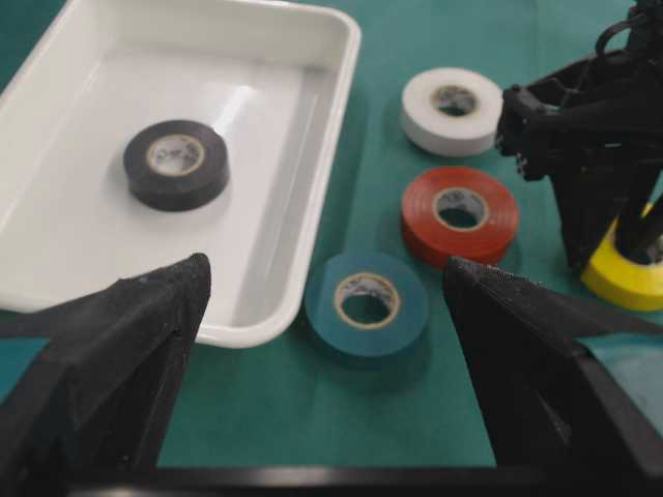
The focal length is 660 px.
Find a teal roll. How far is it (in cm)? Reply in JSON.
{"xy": [376, 274], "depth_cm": 38.0}
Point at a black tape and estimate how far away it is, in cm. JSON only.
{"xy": [176, 161], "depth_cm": 44.4}
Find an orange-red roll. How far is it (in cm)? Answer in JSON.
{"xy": [461, 188], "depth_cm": 42.5}
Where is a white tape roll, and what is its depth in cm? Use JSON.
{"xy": [452, 104], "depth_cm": 48.6}
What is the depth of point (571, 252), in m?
0.38
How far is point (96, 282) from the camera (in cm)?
39.1
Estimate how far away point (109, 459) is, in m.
0.12
